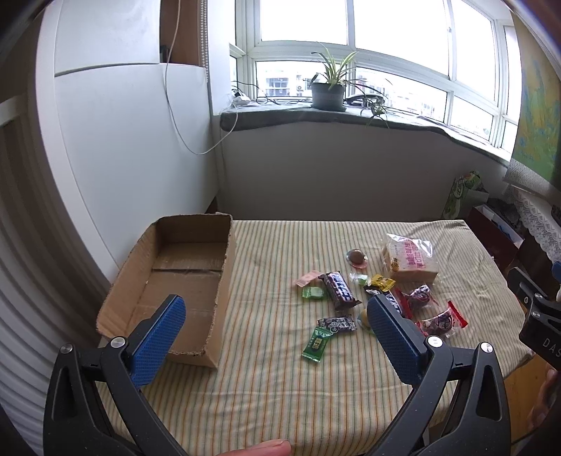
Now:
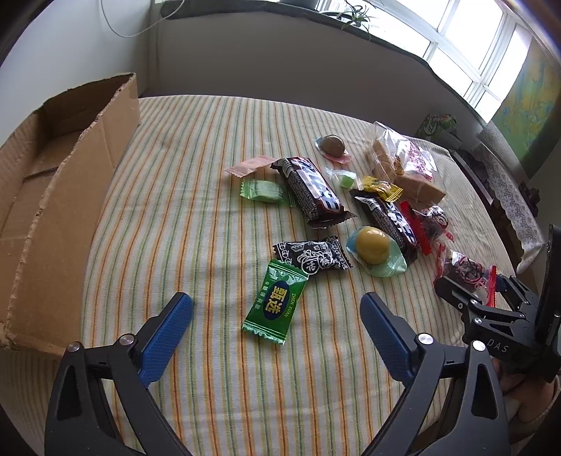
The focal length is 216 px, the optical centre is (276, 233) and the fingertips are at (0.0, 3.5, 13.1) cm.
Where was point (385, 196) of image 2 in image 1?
[383, 288]
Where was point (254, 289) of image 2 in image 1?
[307, 339]
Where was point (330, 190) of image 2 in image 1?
[348, 290]
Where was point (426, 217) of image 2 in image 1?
[410, 296]
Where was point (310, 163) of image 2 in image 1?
[339, 275]
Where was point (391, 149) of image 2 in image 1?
[392, 253]
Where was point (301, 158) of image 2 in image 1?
[333, 272]
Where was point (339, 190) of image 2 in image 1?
[357, 287]
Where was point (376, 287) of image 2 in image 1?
[371, 339]
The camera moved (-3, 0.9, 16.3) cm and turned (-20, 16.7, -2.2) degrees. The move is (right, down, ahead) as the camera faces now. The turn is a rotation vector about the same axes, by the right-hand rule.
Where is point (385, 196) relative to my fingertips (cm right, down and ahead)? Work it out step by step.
Same point in image 1: (383, 288)
Lens distortion: too large to triangulate
Depth ~ 17.3 cm
Right of the camera ~ 9.7 cm
Down from the camera ~ -3.3 cm
From the fingertips = (right, down, depth) - fingertips = (9.7, -3.3, 17.3) - (0.0, 3.5, 13.1) = (9.7, -6.8, 4.2) cm
Between the fingers? no
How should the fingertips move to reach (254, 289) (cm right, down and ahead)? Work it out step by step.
Same point in image 1: (307, 339)
Lens distortion: too large to triangulate
Depth ~ 12.3 cm
Right of the camera = (x - centre x) * depth / focal length = (254 - 276) * 12.3 / 216 = -1.3 cm
Down from the camera = (y - centre y) * depth / focal length = (289 - 233) * 12.3 / 216 = 3.2 cm
From the fingertips = (right, down, depth) - fingertips = (-1.3, 3.2, 12.3) - (0.0, 3.5, 13.1) = (-1.3, -0.3, -0.8) cm
Between the fingers? yes
